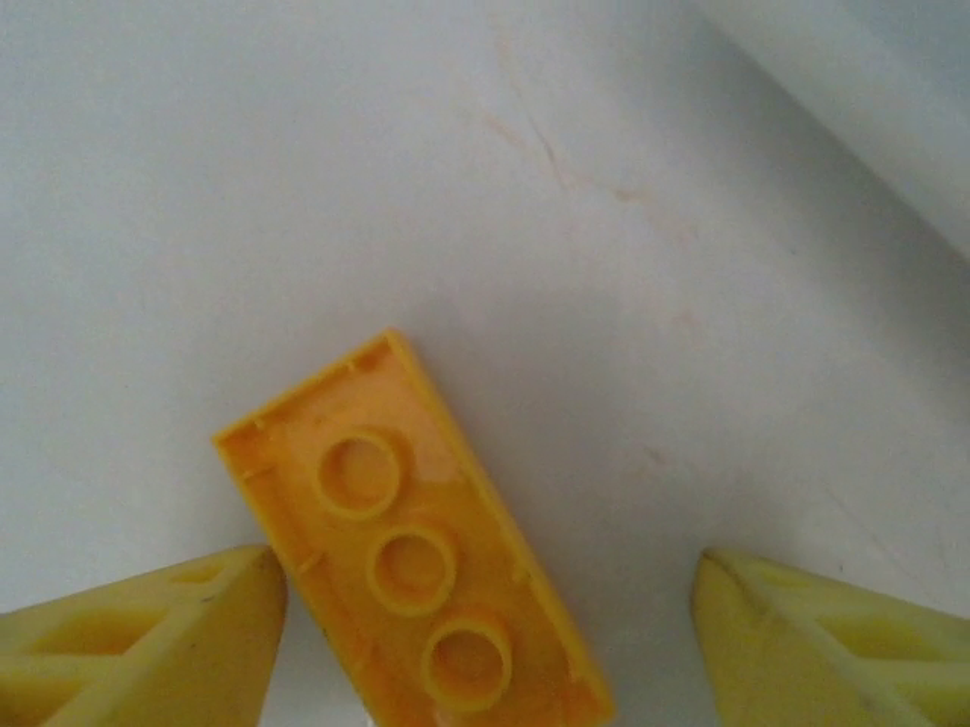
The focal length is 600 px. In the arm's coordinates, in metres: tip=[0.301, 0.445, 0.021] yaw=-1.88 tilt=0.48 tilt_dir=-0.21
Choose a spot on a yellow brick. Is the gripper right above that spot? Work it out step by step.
Yellow brick: at (417, 530)
Going straight down, the gripper lands at: (490, 576)
Error right in the image ~ -0.010 m
Error up in the image ~ 0.009 m
Image right, in the arm's axes = (cos(yaw), sin(yaw)) = (cos(-1.88), sin(-1.88)) = (-0.304, -0.953)
Image up, in the arm's axes = (-sin(yaw), cos(yaw)) = (0.953, -0.304)
Move = error right * image right + error up * image up = -0.010 * (-0.304, -0.953) + 0.009 * (0.953, -0.304) = (0.012, 0.007) m
New position = tip + move = (0.301, 0.445) + (0.012, 0.007) = (0.313, 0.452) m
Length of the move = sqrt(0.012**2 + 0.007**2) = 0.014 m
Lined up (within 0.02 m)? 0.014 < 0.02, so yes
